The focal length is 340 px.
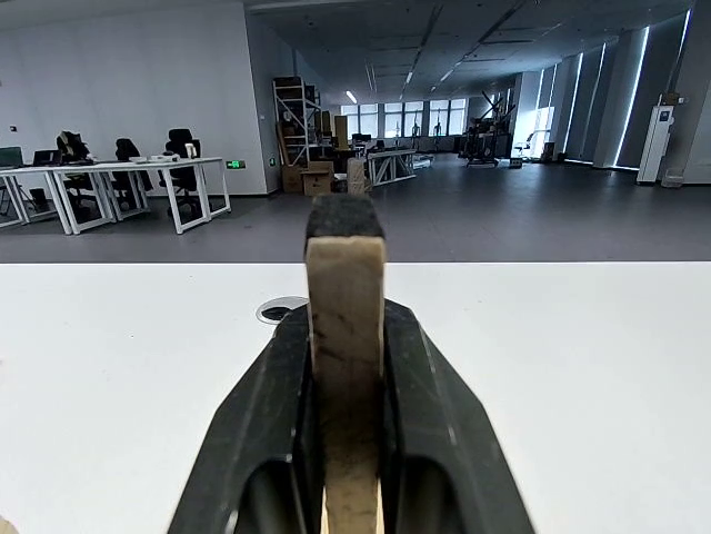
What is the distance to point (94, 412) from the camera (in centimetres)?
19.6

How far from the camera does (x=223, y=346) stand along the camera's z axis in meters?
0.248

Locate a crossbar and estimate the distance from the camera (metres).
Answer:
[346,290], 0.058 metres

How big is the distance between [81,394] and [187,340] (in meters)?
0.068

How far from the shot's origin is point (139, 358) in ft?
0.785

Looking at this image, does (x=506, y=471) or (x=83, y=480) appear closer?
(x=506, y=471)

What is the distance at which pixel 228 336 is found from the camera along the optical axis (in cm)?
26.0

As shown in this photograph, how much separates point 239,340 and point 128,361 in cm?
7.5

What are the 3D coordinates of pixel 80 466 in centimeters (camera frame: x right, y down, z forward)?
(-13.5, 8.9, 16.5)

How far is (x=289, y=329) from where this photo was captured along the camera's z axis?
7.3 centimetres

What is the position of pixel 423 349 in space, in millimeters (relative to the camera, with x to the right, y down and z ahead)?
(14, 13, 68)

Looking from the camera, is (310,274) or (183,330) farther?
(183,330)

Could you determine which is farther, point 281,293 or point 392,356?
point 281,293

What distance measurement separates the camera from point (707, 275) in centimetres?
32.3

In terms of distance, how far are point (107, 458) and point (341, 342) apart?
18.0 centimetres

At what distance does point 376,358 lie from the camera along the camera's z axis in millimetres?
62

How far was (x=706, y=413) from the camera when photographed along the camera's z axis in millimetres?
184
